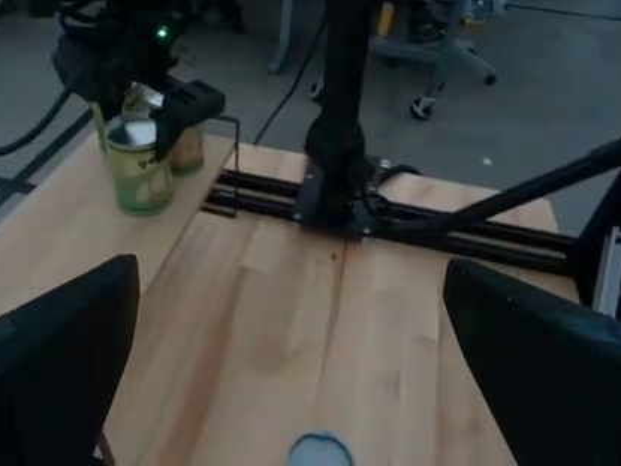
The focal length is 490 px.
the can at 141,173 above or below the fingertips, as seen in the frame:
above
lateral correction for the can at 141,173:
left 5.4 inches
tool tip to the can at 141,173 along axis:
15.9 inches
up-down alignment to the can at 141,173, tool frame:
down 3.7 inches
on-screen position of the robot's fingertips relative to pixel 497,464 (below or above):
above
